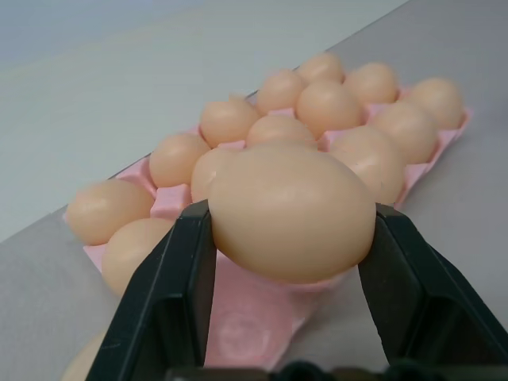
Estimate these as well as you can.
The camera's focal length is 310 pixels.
Is the breadth of the loose egg smaller than 2 centimeters? (yes/no)
=> No.
What's the z-distance of the cups from the camera? Reply in plain English.
=> Looks like 13.2 centimeters.
From where this photo was taken, how far away is the loose egg? Reply in plain English.
=> Depth: 7.8 centimeters.
